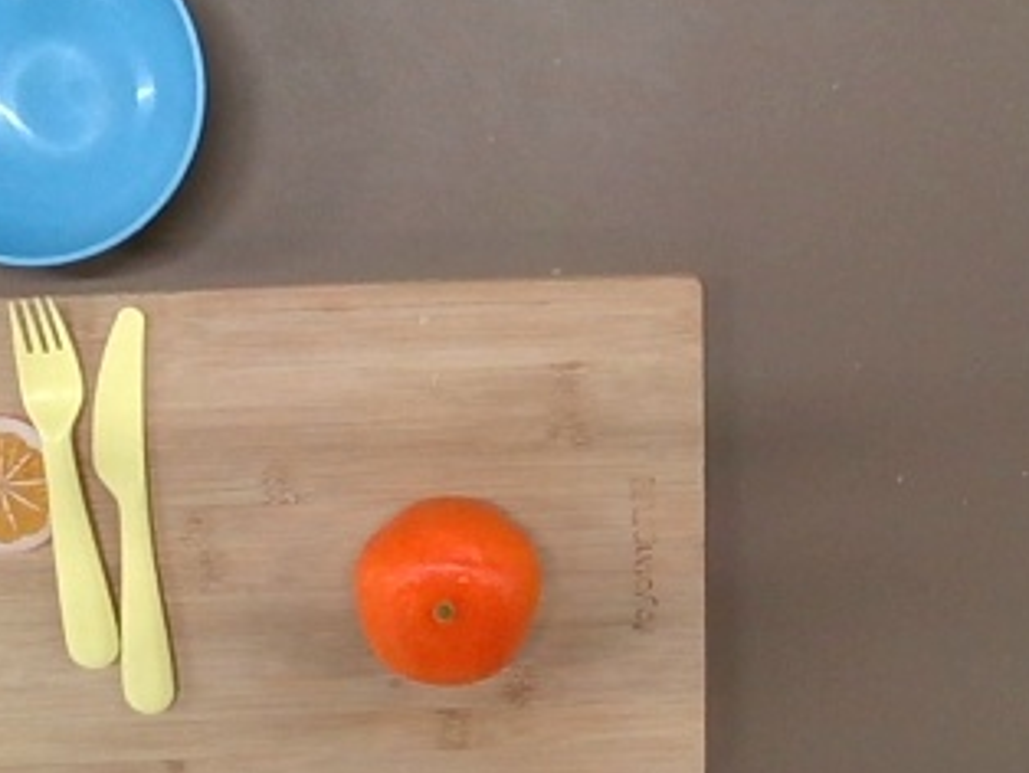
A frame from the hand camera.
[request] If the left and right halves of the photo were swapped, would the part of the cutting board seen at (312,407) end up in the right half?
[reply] yes
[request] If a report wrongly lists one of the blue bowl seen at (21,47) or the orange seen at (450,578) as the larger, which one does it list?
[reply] the orange
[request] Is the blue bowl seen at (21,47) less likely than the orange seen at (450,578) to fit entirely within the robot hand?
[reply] yes
